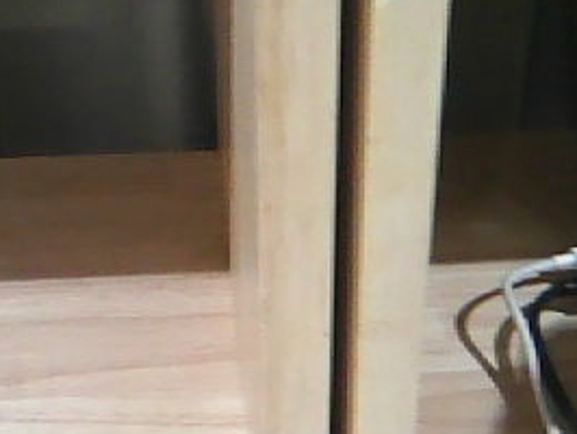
Which one is farther, camera-wise: the spot at pixel (374, 139) or the spot at pixel (118, 346)?
The spot at pixel (118, 346).
Which one is farther, camera-wise: the spot at pixel (7, 300) or the spot at pixel (185, 61)?
The spot at pixel (185, 61).
Which one is farther, camera-wise: the spot at pixel (3, 330) or the spot at pixel (549, 79)?
The spot at pixel (549, 79).
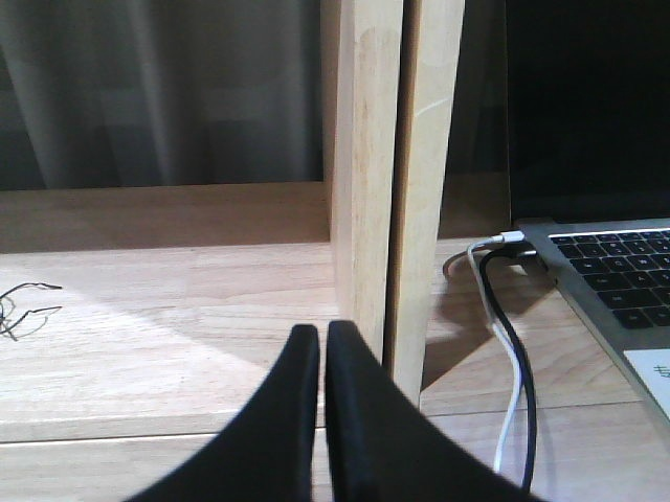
Which one is farther, camera-wise: the spot at pixel (416, 351) or the spot at pixel (304, 356)?
The spot at pixel (416, 351).
Which one is farther, camera-wise: the spot at pixel (203, 166) or the spot at pixel (549, 71)?
The spot at pixel (203, 166).
Which one is farther, camera-wise: the spot at pixel (92, 131) or the spot at pixel (222, 419)?
The spot at pixel (92, 131).
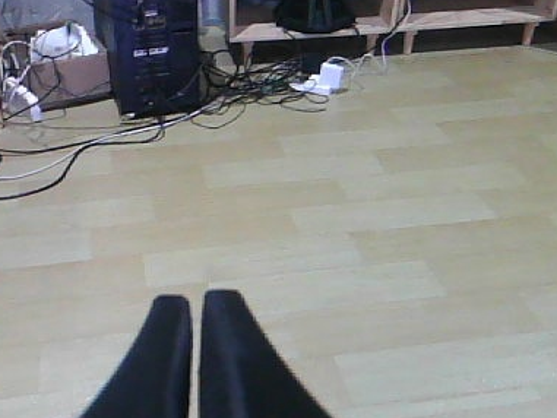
Which one is farther, camera-wise: the spot at pixel (430, 104) or the spot at pixel (461, 180)?
The spot at pixel (430, 104).
Which one is farther, camera-wise: the spot at pixel (246, 319) or the spot at pixel (179, 120)?
The spot at pixel (179, 120).
Which one is farther, camera-wise: the spot at pixel (332, 158) or the spot at pixel (21, 392)?
The spot at pixel (332, 158).
